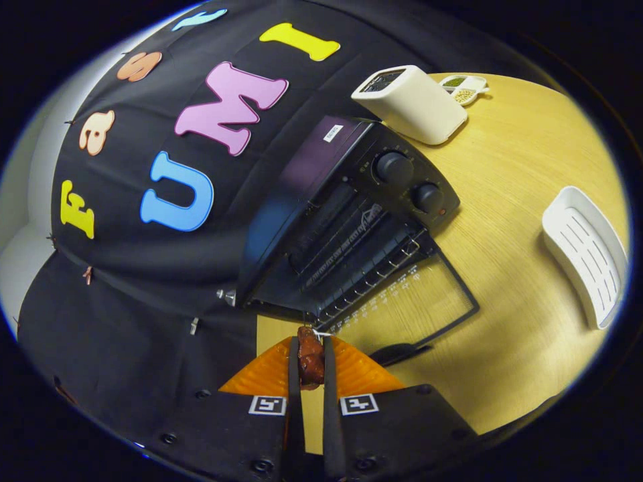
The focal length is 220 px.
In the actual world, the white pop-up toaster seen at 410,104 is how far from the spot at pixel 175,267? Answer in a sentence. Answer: The estimated distance from the spot at pixel 175,267 to the white pop-up toaster seen at 410,104 is 1.031 metres.
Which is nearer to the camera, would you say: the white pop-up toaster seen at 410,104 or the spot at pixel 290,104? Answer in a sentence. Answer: For the white pop-up toaster seen at 410,104 versus the spot at pixel 290,104, closer to the camera is the white pop-up toaster seen at 410,104.
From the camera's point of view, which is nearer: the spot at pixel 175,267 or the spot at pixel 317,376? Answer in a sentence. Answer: The spot at pixel 175,267 and the spot at pixel 317,376 differ in depth, and the closer of them is the spot at pixel 317,376.
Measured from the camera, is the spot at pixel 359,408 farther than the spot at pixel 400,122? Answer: nope
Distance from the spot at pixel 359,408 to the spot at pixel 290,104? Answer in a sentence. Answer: Measured point to point, the spot at pixel 290,104 and the spot at pixel 359,408 are 0.798 metres apart.
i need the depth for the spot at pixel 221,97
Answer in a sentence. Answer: The camera depth at the spot at pixel 221,97 is 0.517 metres.
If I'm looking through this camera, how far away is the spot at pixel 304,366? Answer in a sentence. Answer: The camera is separated from the spot at pixel 304,366 by 0.100 metres.
